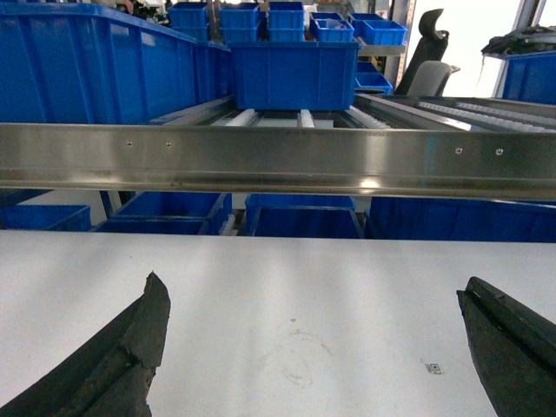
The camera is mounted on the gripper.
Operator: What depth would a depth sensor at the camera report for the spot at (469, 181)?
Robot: Depth: 51.7 cm.
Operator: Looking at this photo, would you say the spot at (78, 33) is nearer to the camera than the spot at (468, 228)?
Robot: Yes
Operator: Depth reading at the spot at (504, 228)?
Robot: The spot at (504, 228) sits about 84.4 cm away.
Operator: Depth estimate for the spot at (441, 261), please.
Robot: Roughly 53.6 cm.
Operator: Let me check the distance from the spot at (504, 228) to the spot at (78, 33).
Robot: Straight line: 93.4 cm.
